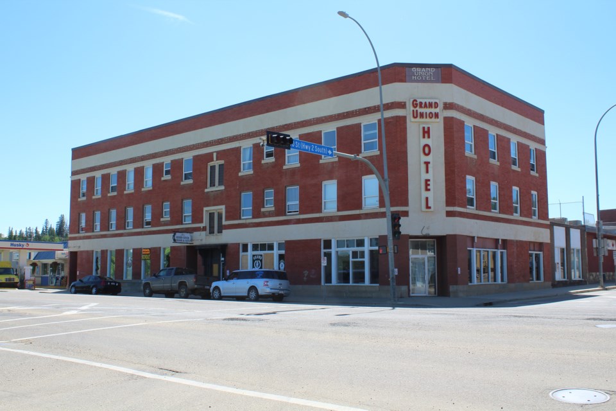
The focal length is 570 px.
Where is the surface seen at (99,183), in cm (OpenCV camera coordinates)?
(-1794, -185, 4906)

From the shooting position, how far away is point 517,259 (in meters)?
35.5

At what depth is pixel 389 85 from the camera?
3088 cm

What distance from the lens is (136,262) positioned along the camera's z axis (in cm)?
4434

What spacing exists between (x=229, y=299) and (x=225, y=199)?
874 cm

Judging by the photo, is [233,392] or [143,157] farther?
[143,157]

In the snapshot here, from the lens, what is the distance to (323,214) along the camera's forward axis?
3316 cm

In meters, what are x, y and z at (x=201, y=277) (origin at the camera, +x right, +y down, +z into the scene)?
(-6.13, 4.14, 32.78)

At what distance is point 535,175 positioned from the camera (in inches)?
1523

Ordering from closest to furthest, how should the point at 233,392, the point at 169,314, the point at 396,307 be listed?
the point at 233,392 < the point at 169,314 < the point at 396,307

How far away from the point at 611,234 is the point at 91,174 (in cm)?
4605

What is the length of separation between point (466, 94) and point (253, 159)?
13.9 metres

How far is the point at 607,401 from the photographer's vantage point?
661 cm

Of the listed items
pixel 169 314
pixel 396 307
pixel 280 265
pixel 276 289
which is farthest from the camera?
pixel 280 265

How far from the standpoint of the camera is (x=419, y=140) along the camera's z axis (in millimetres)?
30328

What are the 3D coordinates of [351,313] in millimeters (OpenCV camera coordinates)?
(1461, 3572, 18984)

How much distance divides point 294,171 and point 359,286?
8321 millimetres

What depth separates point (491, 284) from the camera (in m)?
32.6

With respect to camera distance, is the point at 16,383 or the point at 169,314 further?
the point at 169,314

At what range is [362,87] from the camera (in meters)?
32.1

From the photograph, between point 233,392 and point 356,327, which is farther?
point 356,327

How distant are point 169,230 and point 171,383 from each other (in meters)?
34.8

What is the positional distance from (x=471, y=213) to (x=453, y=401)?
1020 inches
